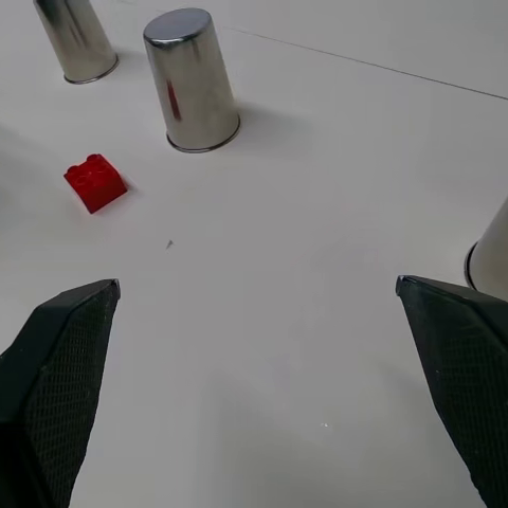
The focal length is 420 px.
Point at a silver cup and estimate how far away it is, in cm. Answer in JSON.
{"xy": [181, 39], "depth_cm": 25.2}
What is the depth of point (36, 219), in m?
0.296
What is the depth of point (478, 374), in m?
0.071
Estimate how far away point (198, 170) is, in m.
0.298
